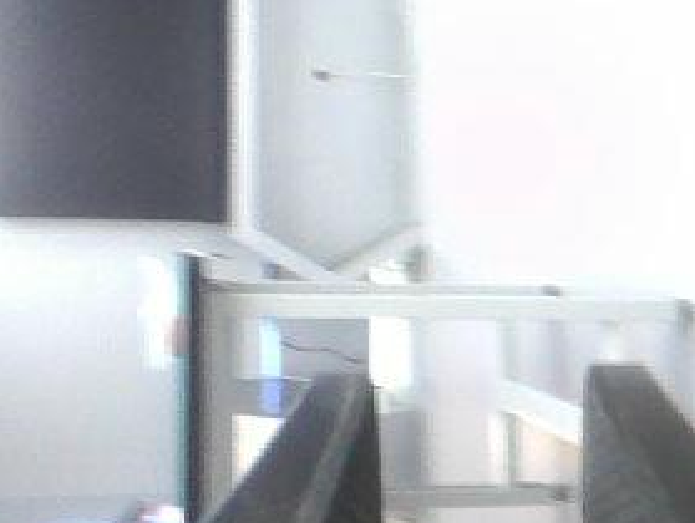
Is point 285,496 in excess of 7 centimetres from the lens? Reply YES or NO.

YES

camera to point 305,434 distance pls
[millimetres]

105 millimetres

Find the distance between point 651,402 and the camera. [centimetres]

10.7 centimetres

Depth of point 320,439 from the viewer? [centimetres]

10.3 centimetres

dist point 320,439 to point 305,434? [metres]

0.002 metres

